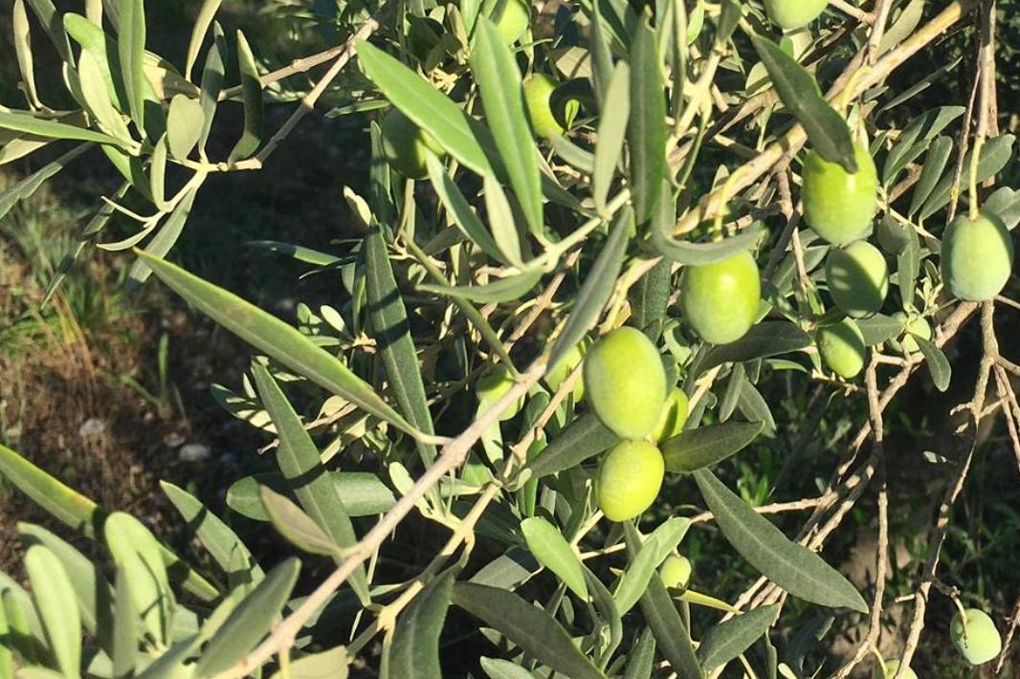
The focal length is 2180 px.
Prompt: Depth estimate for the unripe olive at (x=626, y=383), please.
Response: 41.8 centimeters

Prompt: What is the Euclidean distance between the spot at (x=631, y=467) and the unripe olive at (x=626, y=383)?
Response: 4.4 centimeters

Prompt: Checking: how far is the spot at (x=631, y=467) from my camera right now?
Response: 45.7 centimeters

